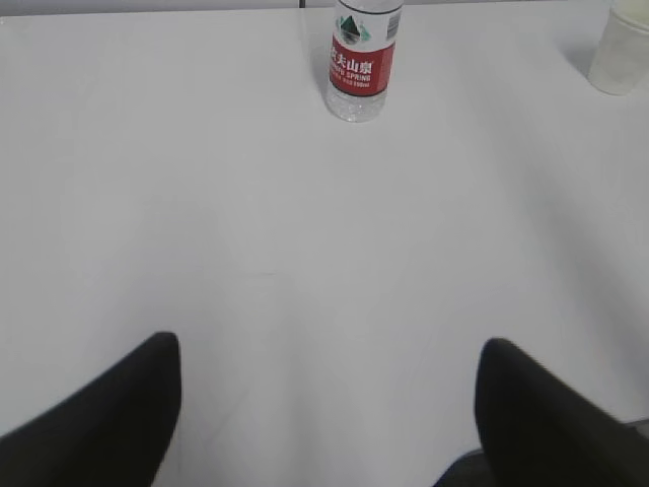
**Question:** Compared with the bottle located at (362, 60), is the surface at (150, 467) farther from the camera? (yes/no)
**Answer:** No.

